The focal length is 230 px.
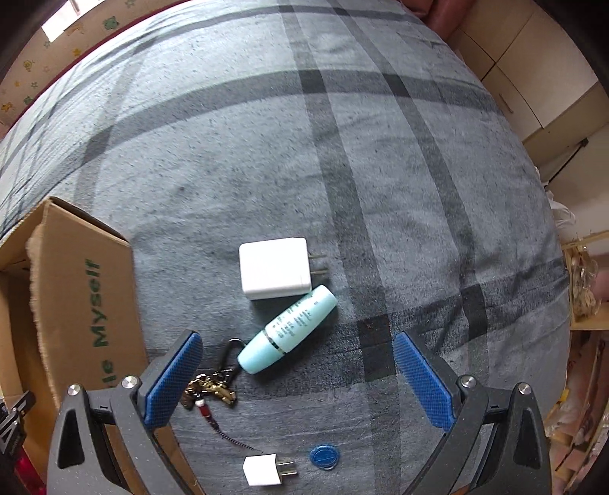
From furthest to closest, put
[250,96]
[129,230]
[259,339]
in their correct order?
1. [250,96]
2. [129,230]
3. [259,339]

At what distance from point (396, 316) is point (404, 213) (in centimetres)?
9.1

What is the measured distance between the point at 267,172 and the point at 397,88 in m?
0.22

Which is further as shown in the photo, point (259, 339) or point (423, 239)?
point (423, 239)

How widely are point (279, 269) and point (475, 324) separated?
193mm

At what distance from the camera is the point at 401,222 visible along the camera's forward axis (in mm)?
192

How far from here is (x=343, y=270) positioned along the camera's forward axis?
7.32 inches

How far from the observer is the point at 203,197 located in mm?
195

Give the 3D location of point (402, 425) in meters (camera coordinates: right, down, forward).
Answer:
(0.093, 0.147, 0.161)

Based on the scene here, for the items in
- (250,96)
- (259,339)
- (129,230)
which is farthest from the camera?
(250,96)

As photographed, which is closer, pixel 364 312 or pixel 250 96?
pixel 364 312

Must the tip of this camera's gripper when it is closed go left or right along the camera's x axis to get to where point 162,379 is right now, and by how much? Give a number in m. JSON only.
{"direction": "left", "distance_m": 0.053}

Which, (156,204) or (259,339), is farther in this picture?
(156,204)

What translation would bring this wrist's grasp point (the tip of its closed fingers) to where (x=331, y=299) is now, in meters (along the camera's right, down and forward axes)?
(0.022, -0.010, 0.040)

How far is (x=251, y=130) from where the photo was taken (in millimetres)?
207

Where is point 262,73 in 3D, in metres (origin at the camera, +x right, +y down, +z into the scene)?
(-0.048, -0.241, 0.222)

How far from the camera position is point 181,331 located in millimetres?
176

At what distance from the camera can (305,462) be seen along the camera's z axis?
0.16 m

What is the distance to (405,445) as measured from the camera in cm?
15.6

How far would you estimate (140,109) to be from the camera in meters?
0.21

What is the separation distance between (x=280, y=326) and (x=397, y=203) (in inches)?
5.75

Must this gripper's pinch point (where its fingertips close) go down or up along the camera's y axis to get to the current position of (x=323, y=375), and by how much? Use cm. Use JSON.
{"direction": "down", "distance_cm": 5.3}

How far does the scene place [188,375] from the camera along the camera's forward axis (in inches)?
3.48

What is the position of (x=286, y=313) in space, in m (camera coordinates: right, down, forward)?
(-0.010, 0.036, 0.168)

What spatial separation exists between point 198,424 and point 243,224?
0.19m

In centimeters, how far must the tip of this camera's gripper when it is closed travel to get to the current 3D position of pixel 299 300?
4.4

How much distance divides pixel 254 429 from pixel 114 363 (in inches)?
5.06
